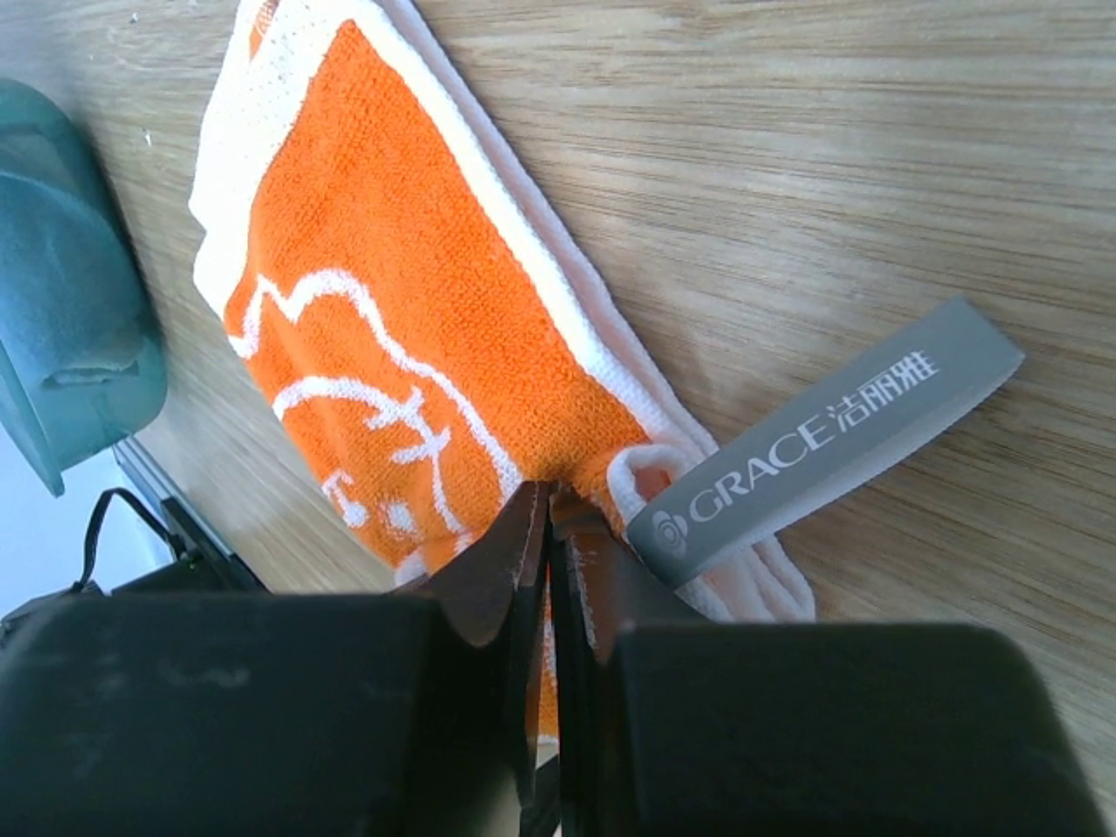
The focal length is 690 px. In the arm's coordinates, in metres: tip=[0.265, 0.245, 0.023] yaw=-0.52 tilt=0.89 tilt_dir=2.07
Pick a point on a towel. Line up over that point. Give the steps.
Towel: at (424, 326)
Going straight down, the gripper lands at: (582, 482)
Error right in the picture ≈ -0.034 m
Error up in the picture ≈ 0.033 m
Picture right, in the arm's axes = (cos(yaw), sin(yaw)) = (cos(-0.52), sin(-0.52)) = (0.868, -0.497)
Picture up, in the arm's axes = (-sin(yaw), cos(yaw)) = (0.497, 0.868)
Move = error right * picture right + error up * picture up = -0.034 * (0.868, -0.497) + 0.033 * (0.497, 0.868) = (-0.013, 0.046) m
Target = tip + move = (0.265, 0.245) + (-0.013, 0.046) = (0.252, 0.291) m
Length of the move = sqrt((-0.013)^2 + 0.046^2) = 0.048 m
Lined up to begin with (within 0.02 m)? 0.048 >= 0.02, so no
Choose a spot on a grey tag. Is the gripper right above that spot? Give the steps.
Grey tag: at (855, 426)
Going straight down, the gripper lands at: (582, 482)
Error right in the picture ≈ 0.061 m
Error up in the picture ≈ 0.040 m
Picture right, in the arm's axes = (cos(yaw), sin(yaw)) = (cos(-0.52), sin(-0.52)) = (0.868, -0.497)
Picture up, in the arm's axes = (-sin(yaw), cos(yaw)) = (0.497, 0.868)
Move = error right * picture right + error up * picture up = 0.061 * (0.868, -0.497) + 0.040 * (0.497, 0.868) = (0.073, 0.004) m
Target = tip + move = (0.265, 0.245) + (0.073, 0.004) = (0.338, 0.249) m
Length of the move = sqrt(0.073^2 + 0.004^2) = 0.073 m
Lined up (within 0.02 m)? 0.073 >= 0.02, so no
